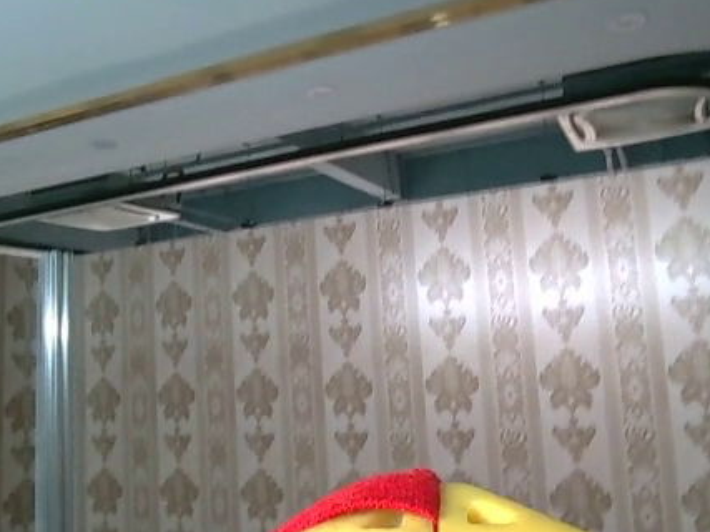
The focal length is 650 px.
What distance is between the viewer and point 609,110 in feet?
12.060

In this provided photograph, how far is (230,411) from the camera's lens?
924mm

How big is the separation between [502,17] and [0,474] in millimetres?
2149

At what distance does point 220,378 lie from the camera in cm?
93.8

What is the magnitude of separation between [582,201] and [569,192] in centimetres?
2.0

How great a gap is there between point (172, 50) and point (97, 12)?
14.14 inches

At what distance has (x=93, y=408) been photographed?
104.1 centimetres

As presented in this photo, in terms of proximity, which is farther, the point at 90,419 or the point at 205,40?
the point at 205,40

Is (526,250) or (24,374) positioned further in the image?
(24,374)

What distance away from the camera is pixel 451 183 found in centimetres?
471.2

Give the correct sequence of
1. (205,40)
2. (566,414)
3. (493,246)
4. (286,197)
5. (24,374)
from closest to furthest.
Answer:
(566,414) → (493,246) → (24,374) → (205,40) → (286,197)

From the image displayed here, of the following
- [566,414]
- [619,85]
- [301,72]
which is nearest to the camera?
[566,414]

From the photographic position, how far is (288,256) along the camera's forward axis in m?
0.902

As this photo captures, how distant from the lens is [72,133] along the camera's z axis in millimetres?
3447

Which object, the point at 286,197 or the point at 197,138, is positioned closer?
the point at 197,138

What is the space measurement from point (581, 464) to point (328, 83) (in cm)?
250.4

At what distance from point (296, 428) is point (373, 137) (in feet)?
10.449

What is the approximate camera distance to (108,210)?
490.8 centimetres

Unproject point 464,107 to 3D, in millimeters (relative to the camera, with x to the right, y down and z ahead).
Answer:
(625, -901, 3646)

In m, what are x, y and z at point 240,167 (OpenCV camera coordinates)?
(-0.724, -0.633, 4.265)

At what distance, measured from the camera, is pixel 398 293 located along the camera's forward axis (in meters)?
0.822

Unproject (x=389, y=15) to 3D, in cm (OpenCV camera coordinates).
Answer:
(13.7, -96.4, 249.9)

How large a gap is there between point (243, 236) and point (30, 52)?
2164 mm
